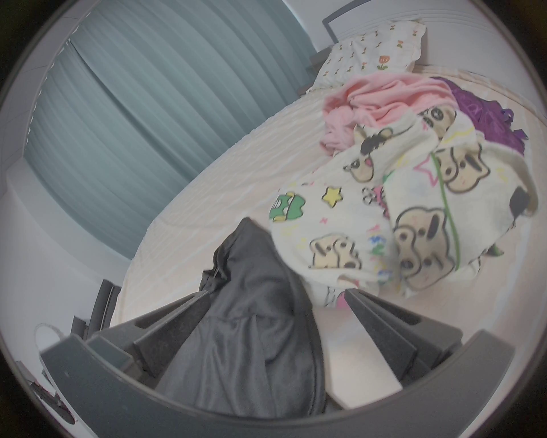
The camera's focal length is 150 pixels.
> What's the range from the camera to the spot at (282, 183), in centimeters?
It's roughly 27.5cm from the lens.
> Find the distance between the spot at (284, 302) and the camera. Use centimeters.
The camera is 12.9cm from the spot at (284, 302).
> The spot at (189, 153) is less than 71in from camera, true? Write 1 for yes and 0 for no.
1
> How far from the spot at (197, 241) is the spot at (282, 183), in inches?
The distance is about 9.5in.
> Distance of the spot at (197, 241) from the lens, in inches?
Around 13.0in.
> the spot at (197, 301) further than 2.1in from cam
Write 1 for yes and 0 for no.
1
